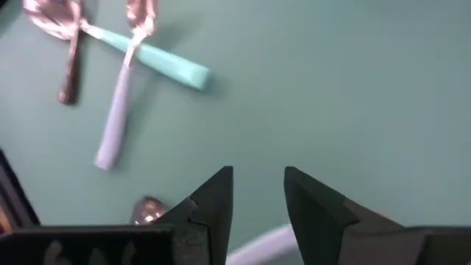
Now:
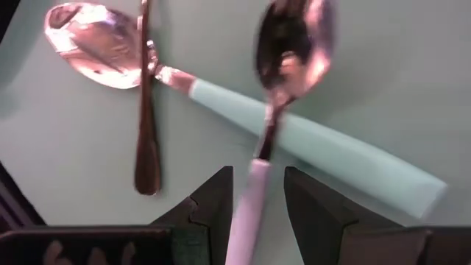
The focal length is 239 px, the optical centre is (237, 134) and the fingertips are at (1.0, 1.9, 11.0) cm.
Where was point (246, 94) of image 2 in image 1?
[126, 36]
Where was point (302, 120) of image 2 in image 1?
[149, 46]
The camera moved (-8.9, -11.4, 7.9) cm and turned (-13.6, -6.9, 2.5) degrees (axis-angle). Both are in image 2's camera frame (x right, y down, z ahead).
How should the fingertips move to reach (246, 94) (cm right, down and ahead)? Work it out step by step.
Same point in image 1: (126, 36)
Lens distortion: small
With the camera's turn undone = (126, 36) rotated by (13.6, 6.9, -2.5) degrees = (142, -26)
Parallax in y = -26 − 94 = -120 px
Pixels from centre = -26 − 134 = -160 px
Depth = (focal length × move down − pixels from centre × move ahead) / parallax = (239 × (-11.4) − (-160) × 7.9) / (-120) = (-2724.6 − (-1264)) / (-120) = -1460.6 / (-120) = 12.2 cm
Right of the camera = (x − centre x) × depth / focal length = (246 − 237) × 12.2 / 239 = 0.5 cm
Down from the camera = (y − centre y) × depth / focal length = (94 − 134) × 12.2 / 239 = -2.0 cm
Offset = (right, down, depth) − fingertips = (0.5, -2.0, 12.2) − (1.0, 1.9, 11.0) = (-0.5, -3.9, 1.2) cm
If I closed now, would that point be between the fingertips? no
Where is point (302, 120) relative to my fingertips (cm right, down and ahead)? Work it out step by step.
Same point in image 1: (149, 46)
Lens distortion: small
With the camera's turn undone = (149, 46) rotated by (13.6, 6.9, -2.5) degrees = (167, -17)
Parallax in y = -17 − 120 = -137 px
Pixels from centre = -17 − 134 = -151 px
Depth = (focal length × move down − pixels from centre × move ahead) / parallax = (239 × (-11.4) − (-151) × 7.9) / (-137) = (-2724.6 − (-1192.9)) / (-137) = -1531.7 / (-137) = 11.2 cm
Right of the camera = (x − centre x) × depth / focal length = (302 − 237) × 11.2 / 239 = 3.0 cm
Down from the camera = (y − centre y) × depth / focal length = (120 − 134) × 11.2 / 239 = -0.7 cm
Offset = (right, down, depth) − fingertips = (3.0, -0.7, 11.2) − (1.0, 1.9, 11.0) = (2.0, -2.6, 0.2) cm
If I closed now, would that point be between the fingertips? no
